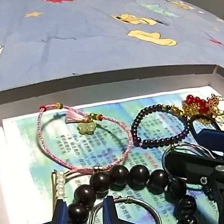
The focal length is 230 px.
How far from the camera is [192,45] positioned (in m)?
0.47

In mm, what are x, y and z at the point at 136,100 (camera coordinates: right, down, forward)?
(27, -13, 251)

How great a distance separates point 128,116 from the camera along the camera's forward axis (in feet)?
0.74

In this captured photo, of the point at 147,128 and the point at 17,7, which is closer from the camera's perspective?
the point at 147,128

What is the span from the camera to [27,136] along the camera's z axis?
7.23 inches

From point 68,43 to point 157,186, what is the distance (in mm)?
279

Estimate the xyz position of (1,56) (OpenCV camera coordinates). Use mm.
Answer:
(-153, -83, 298)

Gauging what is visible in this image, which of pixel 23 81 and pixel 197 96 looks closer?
pixel 23 81

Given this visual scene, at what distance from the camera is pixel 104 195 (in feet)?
0.49

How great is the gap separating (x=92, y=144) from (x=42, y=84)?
0.07 m

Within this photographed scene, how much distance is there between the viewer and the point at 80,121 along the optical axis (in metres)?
0.21

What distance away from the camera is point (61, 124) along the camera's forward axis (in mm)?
202

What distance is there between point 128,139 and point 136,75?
0.08 metres

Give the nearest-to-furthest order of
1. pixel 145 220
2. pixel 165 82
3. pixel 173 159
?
pixel 145 220 → pixel 173 159 → pixel 165 82

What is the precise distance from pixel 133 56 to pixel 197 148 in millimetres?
197

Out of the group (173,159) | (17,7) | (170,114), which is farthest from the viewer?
(17,7)

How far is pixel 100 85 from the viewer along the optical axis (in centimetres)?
22.8

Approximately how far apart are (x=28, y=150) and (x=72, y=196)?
5.4 centimetres

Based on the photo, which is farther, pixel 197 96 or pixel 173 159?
pixel 197 96

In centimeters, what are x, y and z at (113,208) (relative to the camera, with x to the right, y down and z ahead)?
(0.1, 4.6, 10.5)

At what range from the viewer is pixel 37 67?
0.929ft

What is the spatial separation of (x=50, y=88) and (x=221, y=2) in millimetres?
2071

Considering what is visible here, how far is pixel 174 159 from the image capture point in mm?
159
